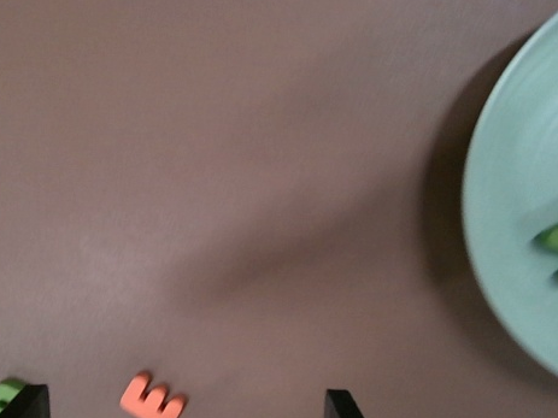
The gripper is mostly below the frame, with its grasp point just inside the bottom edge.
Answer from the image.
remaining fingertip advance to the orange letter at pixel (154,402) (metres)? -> Approx. 0.086 metres
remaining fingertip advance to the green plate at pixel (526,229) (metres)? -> Approx. 0.069 metres
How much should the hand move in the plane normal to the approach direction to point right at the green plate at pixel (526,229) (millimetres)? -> Right: 162 millimetres, up: 59 millimetres
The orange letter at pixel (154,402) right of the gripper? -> No
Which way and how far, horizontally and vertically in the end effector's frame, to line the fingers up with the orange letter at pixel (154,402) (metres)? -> Left: 0.024 metres, down: 0.037 metres
